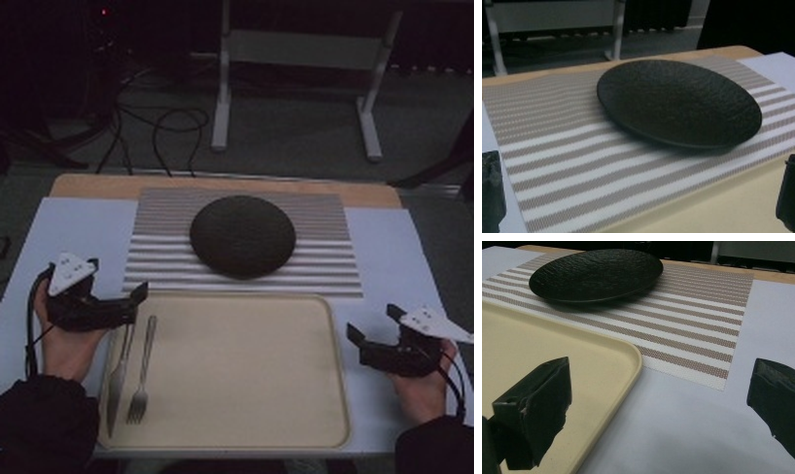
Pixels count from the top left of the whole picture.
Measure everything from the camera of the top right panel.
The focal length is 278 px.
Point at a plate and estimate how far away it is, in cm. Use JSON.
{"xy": [679, 103], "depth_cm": 37.1}
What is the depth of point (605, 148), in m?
0.300
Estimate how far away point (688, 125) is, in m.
0.333
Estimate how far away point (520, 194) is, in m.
0.244
